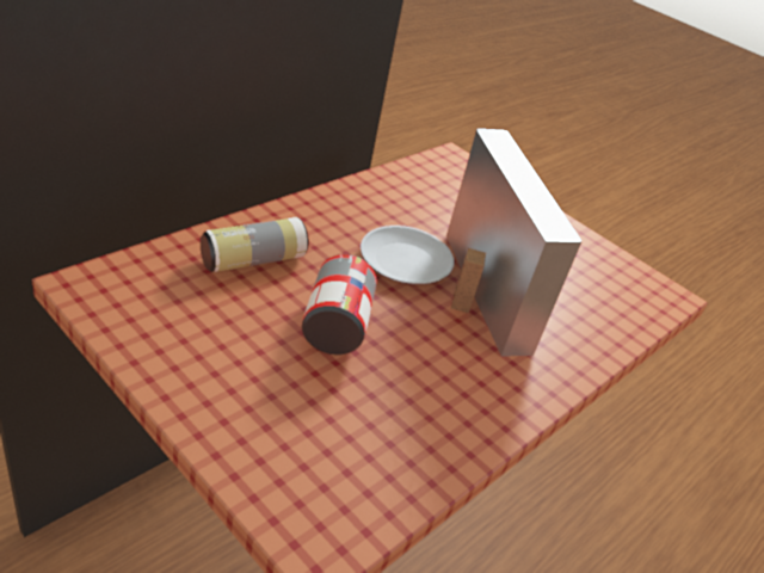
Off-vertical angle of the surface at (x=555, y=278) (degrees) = 0 deg
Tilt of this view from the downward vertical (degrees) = 52 deg
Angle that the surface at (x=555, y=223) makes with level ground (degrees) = 0 deg
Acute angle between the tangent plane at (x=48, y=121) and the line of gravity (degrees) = 0 deg
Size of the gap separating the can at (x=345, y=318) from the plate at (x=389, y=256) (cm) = 5 cm
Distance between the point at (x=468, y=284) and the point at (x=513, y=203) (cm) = 12 cm
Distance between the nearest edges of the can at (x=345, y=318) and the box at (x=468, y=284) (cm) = 11 cm
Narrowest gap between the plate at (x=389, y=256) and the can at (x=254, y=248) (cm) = 8 cm
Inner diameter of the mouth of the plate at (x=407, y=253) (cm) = 13 cm
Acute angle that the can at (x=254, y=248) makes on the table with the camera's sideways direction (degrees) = 29 deg
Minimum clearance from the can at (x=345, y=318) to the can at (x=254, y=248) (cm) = 6 cm
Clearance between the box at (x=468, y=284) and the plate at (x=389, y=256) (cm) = 2 cm
